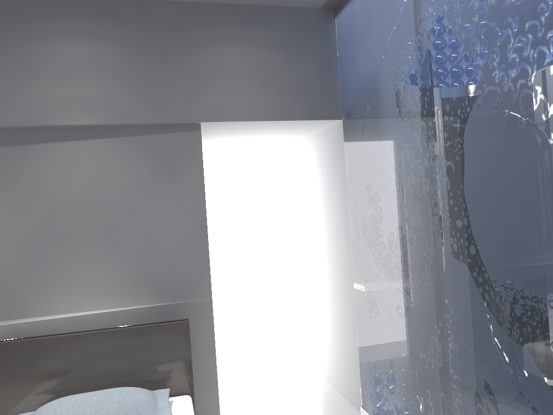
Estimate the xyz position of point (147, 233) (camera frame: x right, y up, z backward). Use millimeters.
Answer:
(-787, -161, -2967)

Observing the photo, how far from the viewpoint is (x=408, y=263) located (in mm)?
2498

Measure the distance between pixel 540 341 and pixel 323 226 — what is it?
7.57 feet

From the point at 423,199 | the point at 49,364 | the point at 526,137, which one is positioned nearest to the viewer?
the point at 526,137

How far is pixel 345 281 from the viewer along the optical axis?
136 inches

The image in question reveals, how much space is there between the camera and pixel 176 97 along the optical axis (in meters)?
2.99

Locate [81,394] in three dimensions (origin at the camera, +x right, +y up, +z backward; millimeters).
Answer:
(-950, -913, -2369)

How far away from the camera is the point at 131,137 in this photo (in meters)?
2.96

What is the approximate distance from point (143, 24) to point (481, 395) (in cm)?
266

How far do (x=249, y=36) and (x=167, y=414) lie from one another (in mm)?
2259

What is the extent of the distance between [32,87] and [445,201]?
232 cm

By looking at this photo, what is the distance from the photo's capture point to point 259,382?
4.05 meters

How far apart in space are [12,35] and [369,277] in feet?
8.22

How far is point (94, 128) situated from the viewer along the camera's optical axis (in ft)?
9.55

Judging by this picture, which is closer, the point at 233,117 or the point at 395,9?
the point at 395,9

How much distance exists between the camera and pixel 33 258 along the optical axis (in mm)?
2817

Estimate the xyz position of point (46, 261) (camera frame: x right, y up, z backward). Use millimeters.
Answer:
(-1339, -316, -2831)

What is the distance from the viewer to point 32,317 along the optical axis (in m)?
2.81

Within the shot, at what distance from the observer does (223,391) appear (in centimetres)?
391

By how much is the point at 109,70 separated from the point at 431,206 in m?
2.00

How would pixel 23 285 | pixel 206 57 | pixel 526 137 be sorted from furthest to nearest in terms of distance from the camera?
pixel 206 57 > pixel 23 285 > pixel 526 137

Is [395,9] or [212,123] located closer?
[395,9]

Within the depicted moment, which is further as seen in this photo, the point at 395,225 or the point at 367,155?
the point at 367,155
